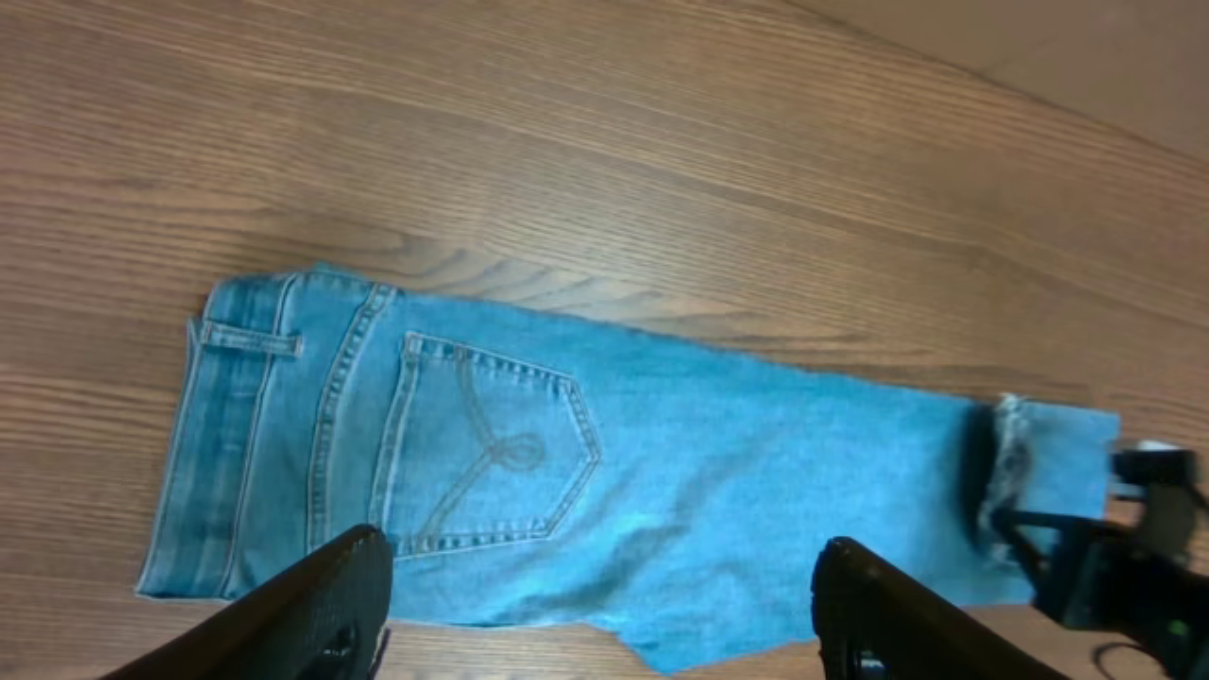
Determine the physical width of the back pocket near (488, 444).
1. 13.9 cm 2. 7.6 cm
1. 13.9 cm
